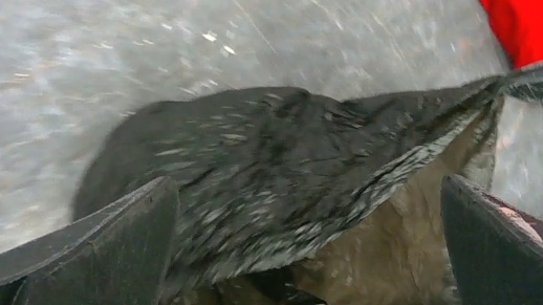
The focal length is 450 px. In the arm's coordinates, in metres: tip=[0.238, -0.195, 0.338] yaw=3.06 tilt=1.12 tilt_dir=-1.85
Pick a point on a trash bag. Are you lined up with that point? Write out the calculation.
Trash bag: pixel (307, 172)
Going straight down, the gripper lands at: (215, 201)
Offset right in the image ~ 0.069 m
Offset up in the image ~ 0.022 m
Image right, in the arm's axes = (cos(yaw), sin(yaw)) = (cos(3.06), sin(3.06)) = (-0.997, 0.082)
Image up, in the arm's axes = (-sin(yaw), cos(yaw)) = (-0.082, -0.997)
Move = offset right * image right + offset up * image up = 0.069 * (-0.997, 0.082) + 0.022 * (-0.082, -0.997) = (-0.071, -0.016) m
New position = tip + move = (0.238, -0.195) + (-0.071, -0.016) = (0.167, -0.211) m
Length of the move = sqrt((-0.071)**2 + (-0.016)**2) = 0.073 m
Lined up (within 0.02 m)? 0.073 >= 0.02, so no
